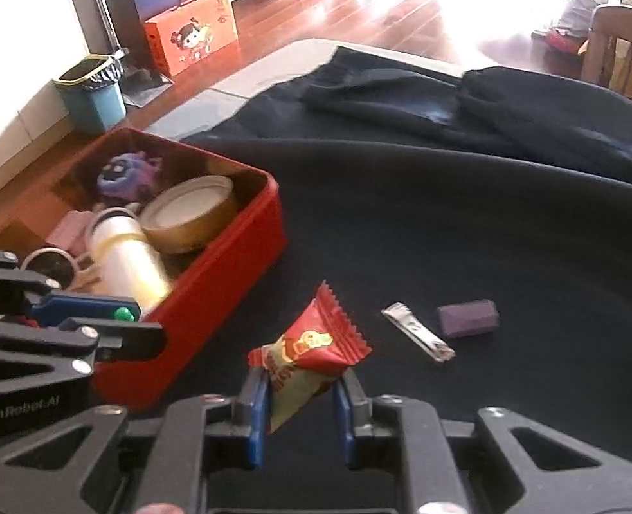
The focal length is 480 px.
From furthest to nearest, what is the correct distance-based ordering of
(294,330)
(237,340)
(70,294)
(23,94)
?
(23,94), (237,340), (70,294), (294,330)

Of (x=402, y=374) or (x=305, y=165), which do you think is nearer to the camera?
(x=402, y=374)

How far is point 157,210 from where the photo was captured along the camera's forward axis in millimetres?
369

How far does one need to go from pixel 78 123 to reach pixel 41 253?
1853 millimetres

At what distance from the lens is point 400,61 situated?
53.9 cm

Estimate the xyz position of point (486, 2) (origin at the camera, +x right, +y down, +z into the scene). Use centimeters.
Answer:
(115.2, -171.4, 275.6)

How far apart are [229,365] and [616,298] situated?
0.923 ft

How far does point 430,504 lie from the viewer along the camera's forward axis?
0.060 meters

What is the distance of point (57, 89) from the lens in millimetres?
1761

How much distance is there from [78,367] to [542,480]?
0.143 meters

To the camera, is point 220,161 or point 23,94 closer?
point 220,161

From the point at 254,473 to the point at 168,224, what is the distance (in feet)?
0.611

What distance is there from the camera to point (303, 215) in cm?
39.1

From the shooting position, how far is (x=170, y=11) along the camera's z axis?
2.022 m

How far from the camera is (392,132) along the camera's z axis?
454 mm

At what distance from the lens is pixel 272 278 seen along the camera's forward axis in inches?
13.91

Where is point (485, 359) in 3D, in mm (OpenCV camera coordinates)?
(110, 66, 292)

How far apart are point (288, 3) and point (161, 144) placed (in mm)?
2857

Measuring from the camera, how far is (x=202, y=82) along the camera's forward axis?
6.931 feet

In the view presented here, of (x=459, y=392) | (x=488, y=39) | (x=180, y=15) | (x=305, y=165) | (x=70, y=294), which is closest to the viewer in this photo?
(x=70, y=294)

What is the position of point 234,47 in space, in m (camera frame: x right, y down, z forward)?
(-0.425, -1.117, 2.356)

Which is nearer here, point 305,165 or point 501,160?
point 501,160

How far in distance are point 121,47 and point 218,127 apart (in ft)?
6.605
